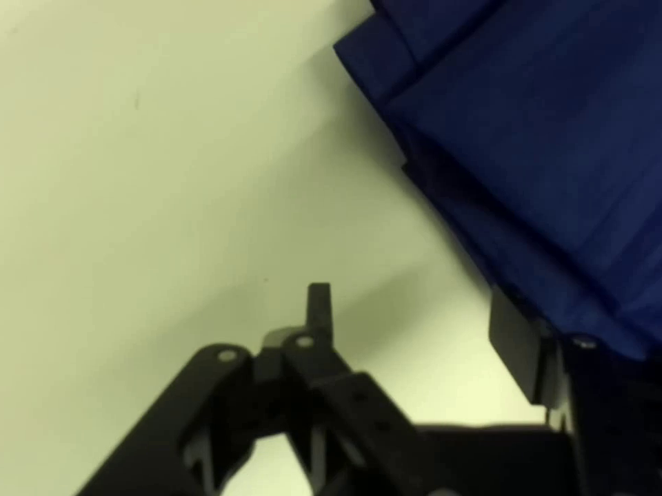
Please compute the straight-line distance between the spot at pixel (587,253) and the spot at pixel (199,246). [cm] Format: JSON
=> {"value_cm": 14.8}
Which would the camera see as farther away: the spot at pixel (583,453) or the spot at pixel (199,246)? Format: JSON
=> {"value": "spot at pixel (199,246)"}
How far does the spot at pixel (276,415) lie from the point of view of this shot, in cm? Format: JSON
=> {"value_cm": 11.9}
